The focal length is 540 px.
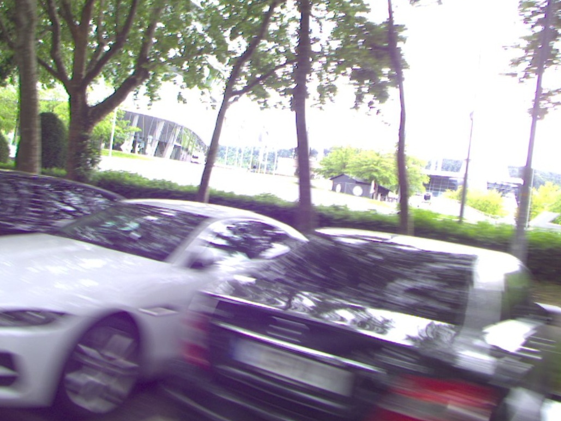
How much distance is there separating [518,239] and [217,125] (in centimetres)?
977

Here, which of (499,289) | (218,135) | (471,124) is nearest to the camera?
(499,289)

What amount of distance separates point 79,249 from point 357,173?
7072 centimetres

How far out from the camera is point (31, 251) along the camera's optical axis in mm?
3715

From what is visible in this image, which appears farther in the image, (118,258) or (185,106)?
(185,106)

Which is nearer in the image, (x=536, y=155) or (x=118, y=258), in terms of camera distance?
(x=118, y=258)

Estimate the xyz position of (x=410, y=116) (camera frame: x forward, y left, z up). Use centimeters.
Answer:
(1424, -342, 241)

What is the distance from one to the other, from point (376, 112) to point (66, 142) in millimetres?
15021

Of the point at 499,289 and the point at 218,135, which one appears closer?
the point at 499,289

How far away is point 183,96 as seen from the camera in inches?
864

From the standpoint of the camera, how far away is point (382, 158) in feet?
238

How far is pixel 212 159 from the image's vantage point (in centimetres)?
1751

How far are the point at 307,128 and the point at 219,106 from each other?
962 cm

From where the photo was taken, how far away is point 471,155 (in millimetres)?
16099

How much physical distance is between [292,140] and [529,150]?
643 cm

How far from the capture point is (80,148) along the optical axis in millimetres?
20640

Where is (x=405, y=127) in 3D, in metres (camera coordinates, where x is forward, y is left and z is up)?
(13.95, -3.23, 2.06)

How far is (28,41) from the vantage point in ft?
37.3

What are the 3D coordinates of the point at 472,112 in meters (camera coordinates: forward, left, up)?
(16.07, -5.73, 2.83)

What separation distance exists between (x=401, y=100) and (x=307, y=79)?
6.27m

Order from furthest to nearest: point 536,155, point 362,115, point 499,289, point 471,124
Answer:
point 362,115 > point 471,124 > point 536,155 > point 499,289

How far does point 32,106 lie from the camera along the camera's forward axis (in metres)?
11.6

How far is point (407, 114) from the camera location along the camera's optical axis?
14.0 m
